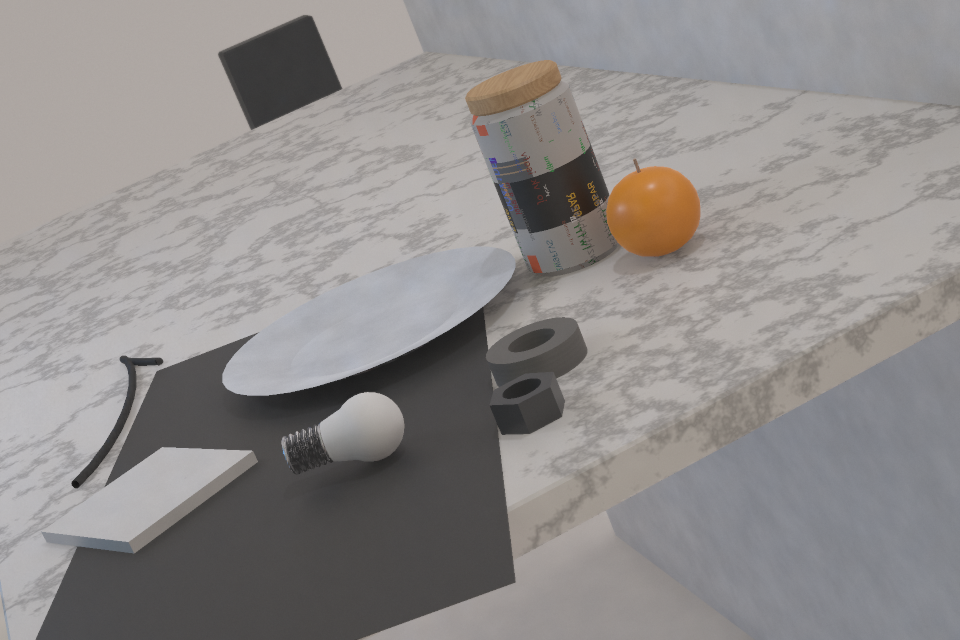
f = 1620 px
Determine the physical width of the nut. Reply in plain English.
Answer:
Close to 4.2cm.
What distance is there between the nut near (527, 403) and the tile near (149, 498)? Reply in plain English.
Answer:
The distance is about 28.0cm.
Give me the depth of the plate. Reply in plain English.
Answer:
Roughly 125.6cm.
